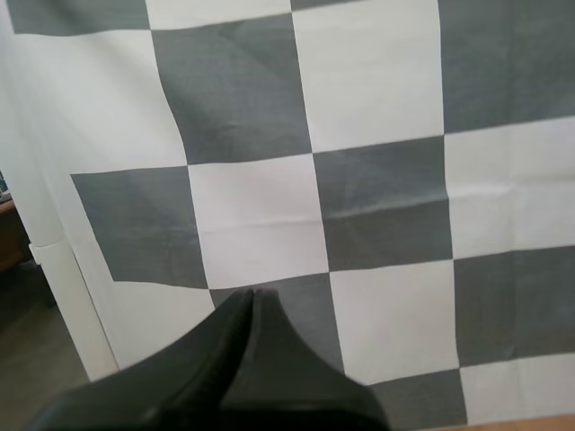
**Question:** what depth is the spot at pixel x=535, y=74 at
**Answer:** 0.385 meters.

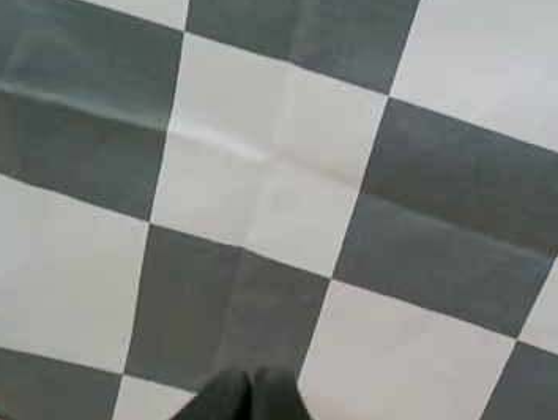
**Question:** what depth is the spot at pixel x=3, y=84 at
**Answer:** 0.486 meters.

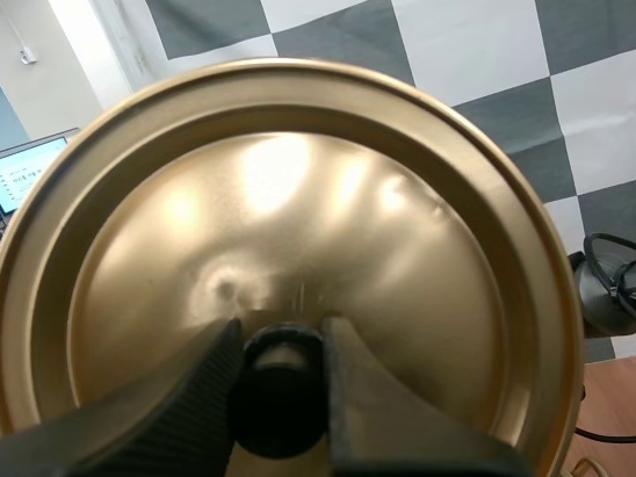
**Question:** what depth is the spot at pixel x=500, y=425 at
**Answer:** 0.139 meters.

